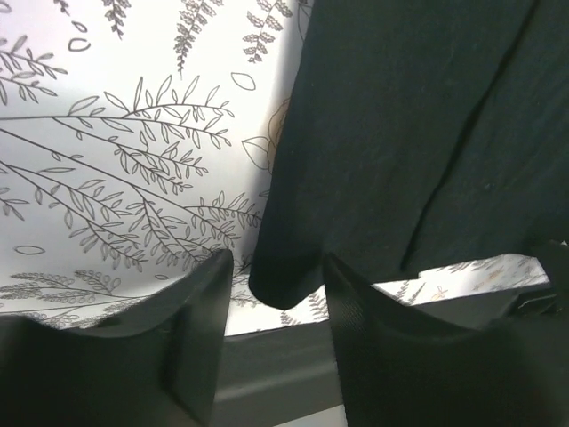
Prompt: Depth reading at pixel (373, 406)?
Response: Approx. 7.1 cm.

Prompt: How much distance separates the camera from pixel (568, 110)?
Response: Approx. 18.7 cm.

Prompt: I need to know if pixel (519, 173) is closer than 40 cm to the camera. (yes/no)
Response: Yes.

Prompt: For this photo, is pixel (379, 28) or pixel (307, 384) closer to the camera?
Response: Pixel (379, 28).

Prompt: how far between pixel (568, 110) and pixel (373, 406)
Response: Approx. 20.4 cm.

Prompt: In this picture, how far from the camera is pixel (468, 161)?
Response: Approx. 17.3 cm.

